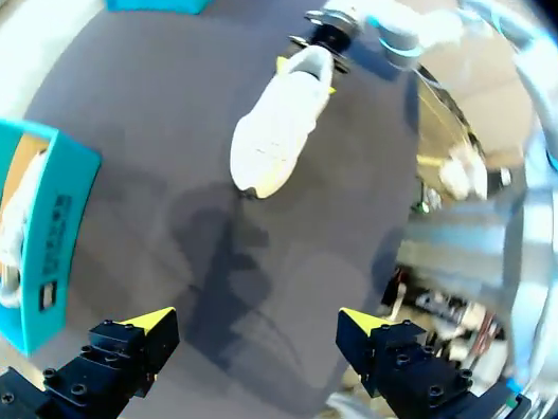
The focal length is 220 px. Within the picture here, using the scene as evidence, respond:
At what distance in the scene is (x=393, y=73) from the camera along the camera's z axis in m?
0.510

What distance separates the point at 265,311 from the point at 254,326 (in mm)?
35

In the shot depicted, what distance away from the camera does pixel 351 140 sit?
440 millimetres

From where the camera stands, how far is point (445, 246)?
0.590 m

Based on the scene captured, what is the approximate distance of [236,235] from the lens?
0.365 metres

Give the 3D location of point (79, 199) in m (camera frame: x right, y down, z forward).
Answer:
(-0.328, -0.025, 0.263)

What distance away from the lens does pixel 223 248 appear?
0.358 m

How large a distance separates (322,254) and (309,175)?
14.9 centimetres

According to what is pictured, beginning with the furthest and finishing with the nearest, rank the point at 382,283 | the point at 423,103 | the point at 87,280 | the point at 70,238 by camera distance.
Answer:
the point at 423,103 → the point at 382,283 → the point at 87,280 → the point at 70,238

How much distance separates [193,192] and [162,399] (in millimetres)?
449

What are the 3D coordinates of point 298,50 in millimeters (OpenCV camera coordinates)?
(44, -308, 352)

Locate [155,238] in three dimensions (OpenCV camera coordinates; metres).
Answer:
(-0.202, 0.045, 0.325)

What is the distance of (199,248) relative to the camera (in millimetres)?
346

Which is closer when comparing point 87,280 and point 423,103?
point 87,280

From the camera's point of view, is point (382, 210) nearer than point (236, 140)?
No

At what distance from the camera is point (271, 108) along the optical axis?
31.8 centimetres

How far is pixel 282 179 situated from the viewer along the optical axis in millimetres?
336

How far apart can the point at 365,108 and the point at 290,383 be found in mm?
645

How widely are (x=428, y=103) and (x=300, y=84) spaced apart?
219.1cm

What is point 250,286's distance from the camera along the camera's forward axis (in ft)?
1.206

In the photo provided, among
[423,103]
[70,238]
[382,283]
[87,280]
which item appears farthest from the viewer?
[423,103]

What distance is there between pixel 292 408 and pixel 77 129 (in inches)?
30.73
